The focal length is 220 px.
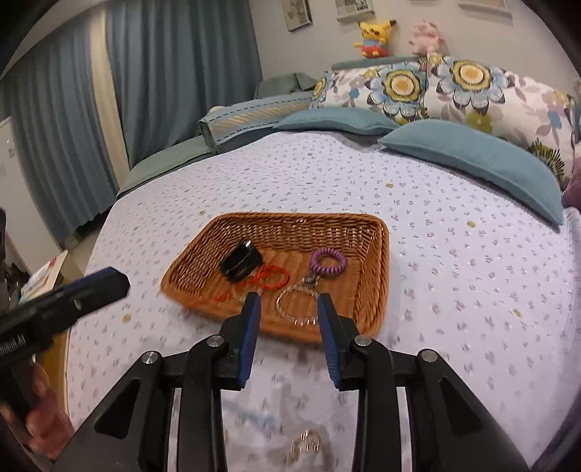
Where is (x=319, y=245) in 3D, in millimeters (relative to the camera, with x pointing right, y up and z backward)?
(45, -6, -333)

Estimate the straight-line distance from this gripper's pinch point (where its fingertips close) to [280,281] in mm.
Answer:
166

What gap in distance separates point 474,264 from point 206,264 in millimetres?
446

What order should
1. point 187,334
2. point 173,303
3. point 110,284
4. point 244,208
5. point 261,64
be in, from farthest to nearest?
point 261,64 > point 244,208 > point 173,303 > point 187,334 > point 110,284

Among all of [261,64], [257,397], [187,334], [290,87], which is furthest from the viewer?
[261,64]

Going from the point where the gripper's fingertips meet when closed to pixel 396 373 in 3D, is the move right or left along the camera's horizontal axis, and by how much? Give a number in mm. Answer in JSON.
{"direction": "right", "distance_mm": 37}

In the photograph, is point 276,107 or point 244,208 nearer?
point 244,208

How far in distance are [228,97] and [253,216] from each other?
2.21 m

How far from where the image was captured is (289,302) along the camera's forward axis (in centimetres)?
27.0

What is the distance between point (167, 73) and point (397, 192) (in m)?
2.33

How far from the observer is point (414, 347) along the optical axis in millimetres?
196

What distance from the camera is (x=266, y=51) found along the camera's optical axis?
164.6cm

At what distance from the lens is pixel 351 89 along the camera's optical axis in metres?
0.84

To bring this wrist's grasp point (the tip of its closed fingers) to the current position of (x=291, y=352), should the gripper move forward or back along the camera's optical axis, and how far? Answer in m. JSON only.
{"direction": "forward", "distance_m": 0.100}

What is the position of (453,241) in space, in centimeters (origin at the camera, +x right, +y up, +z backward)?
(29.5, 0.1, -32.5)

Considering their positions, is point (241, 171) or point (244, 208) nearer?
point (244, 208)

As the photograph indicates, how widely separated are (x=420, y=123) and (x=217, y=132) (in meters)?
0.95

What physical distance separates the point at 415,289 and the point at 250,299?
0.782ft

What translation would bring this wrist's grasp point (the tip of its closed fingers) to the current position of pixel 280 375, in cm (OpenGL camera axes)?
(-1.1, -10.6, -7.9)

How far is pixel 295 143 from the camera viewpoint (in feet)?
2.67

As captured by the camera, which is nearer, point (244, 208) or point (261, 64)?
point (244, 208)

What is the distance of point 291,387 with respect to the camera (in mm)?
195

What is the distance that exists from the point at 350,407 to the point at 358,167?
1.935ft

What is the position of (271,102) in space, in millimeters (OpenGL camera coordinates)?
(-105, 806, -1112)

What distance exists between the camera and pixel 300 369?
210 millimetres

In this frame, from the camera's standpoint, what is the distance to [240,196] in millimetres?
566

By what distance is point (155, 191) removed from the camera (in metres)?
0.77
